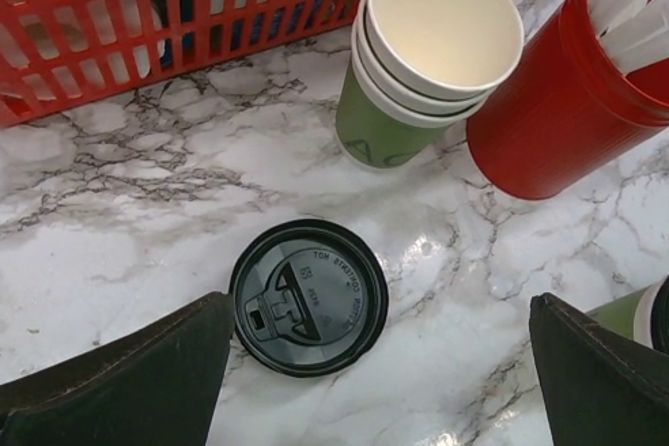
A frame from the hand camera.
> How far laterally do the gripper fingers have to travel to be aligned with the black lid at (309, 293)? (in inches) Digits only. Use signs: + is right.
-1.9
> How far is the black lid at (309, 293) in front of your fingers, counting only the gripper's forward direction? (in inches) Digits only.
3.8
> Would the cup at (442, 21) remain out ahead of the end effector after it moves 10in forward?
no
> Where's the cup at (442, 21) relative to the claw, left or right?
right
